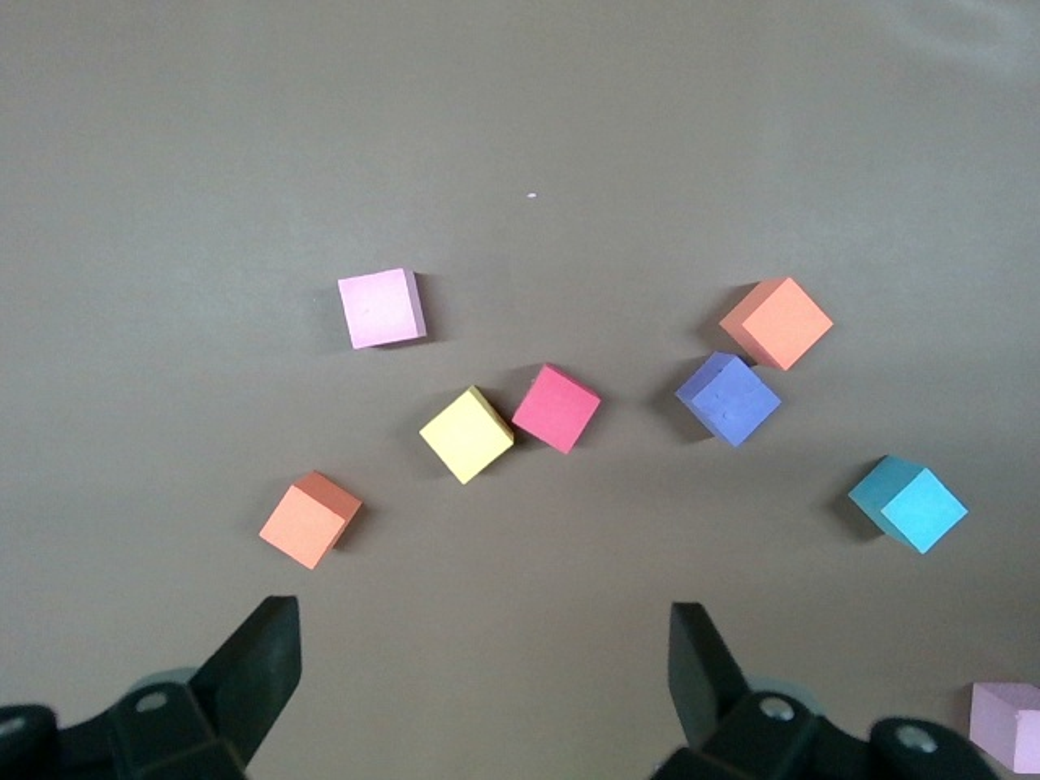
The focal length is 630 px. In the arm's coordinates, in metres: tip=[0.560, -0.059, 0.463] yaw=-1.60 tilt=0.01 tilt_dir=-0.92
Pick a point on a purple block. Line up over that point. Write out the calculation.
Purple block: pixel (381, 301)
Where the gripper would land: (511, 421)
Gap right in the picture ≈ -0.112 m
Gap up in the picture ≈ 0.118 m
Picture right, in the arm's axes = (cos(yaw), sin(yaw)) = (cos(-1.60), sin(-1.60)) = (-0.029, -1.000)
Picture up, in the arm's axes = (-sin(yaw), cos(yaw)) = (1.000, -0.029)
Move = gap right * picture right + gap up * picture up = -0.112 * (-0.029, -1.000) + 0.118 * (1.000, -0.029) = (0.121, 0.109) m
Goal = tip + move = (0.560, -0.059) + (0.121, 0.109) = (0.681, 0.050) m
Length of the move = sqrt(0.121^2 + 0.109^2) = 0.163 m
Lined up already (within 0.02 m)? 0.163 >= 0.02, so no
